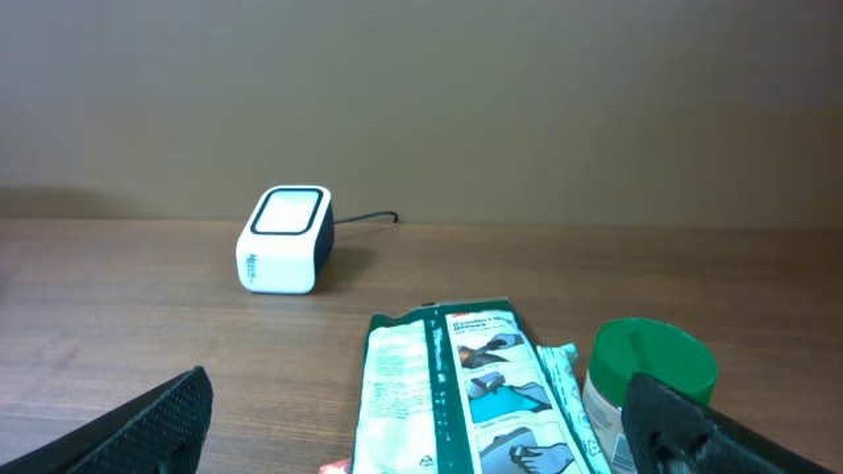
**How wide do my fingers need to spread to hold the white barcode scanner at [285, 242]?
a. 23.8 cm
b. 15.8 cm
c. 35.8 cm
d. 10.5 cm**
d. 10.5 cm

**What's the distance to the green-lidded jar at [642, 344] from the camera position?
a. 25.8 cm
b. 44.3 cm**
a. 25.8 cm

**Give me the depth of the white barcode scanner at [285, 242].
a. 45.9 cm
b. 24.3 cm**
a. 45.9 cm

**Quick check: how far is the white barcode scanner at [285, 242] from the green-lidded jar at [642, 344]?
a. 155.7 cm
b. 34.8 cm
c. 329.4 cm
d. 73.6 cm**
b. 34.8 cm

